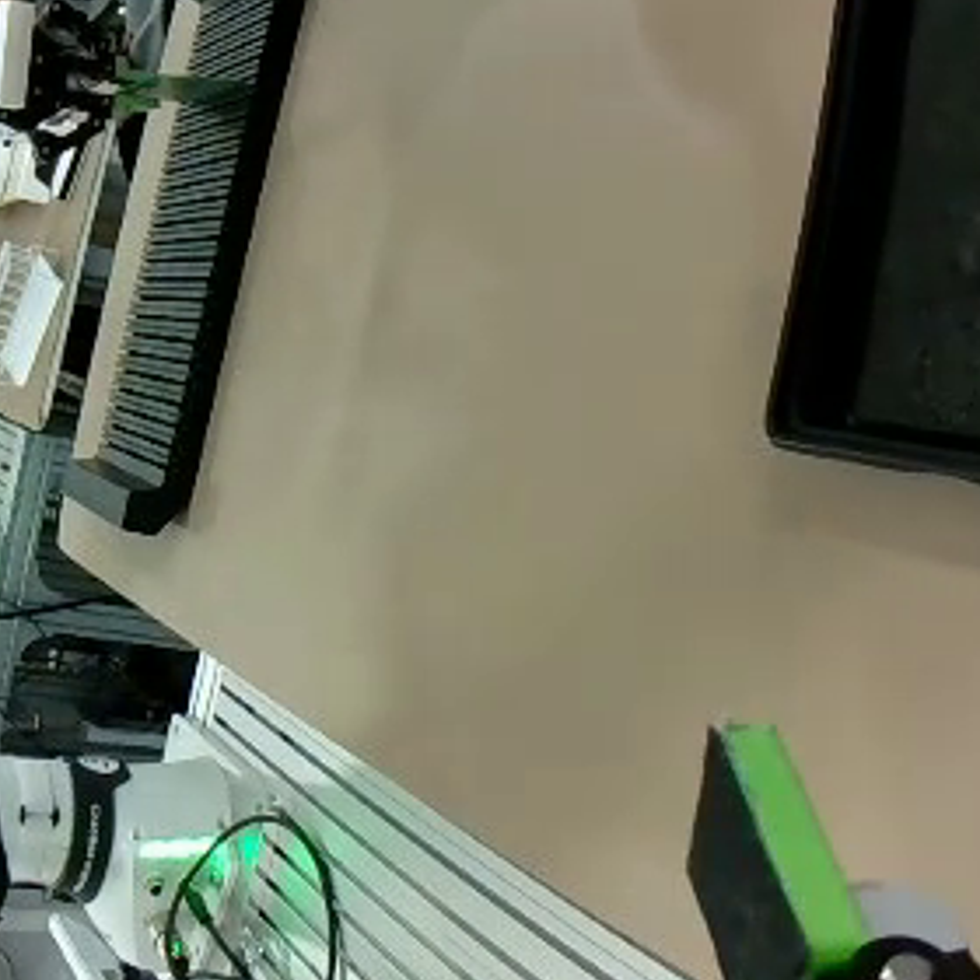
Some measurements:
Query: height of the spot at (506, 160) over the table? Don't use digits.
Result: Zero centimetres.
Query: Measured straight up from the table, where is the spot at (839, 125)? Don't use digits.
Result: Three centimetres.
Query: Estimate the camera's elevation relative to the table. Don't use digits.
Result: Thirty-four centimetres.
